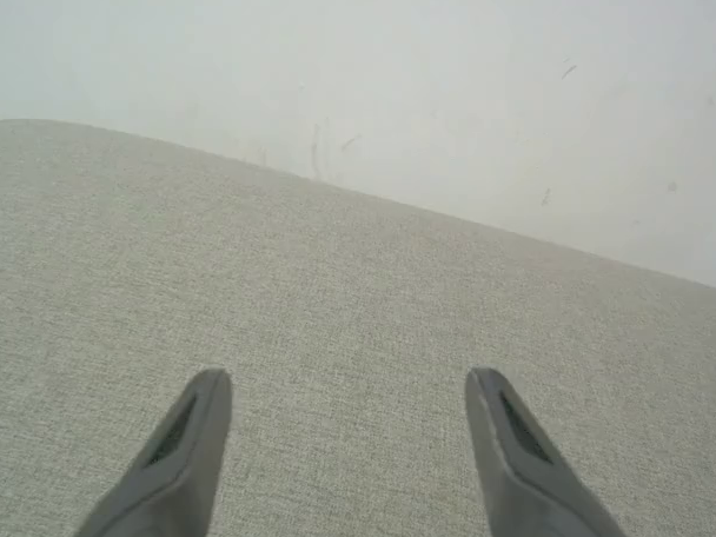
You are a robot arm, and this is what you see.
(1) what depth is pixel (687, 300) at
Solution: 43 centimeters.
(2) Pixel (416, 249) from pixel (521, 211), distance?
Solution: 31 centimeters.
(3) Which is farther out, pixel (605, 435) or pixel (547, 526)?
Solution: Pixel (605, 435).
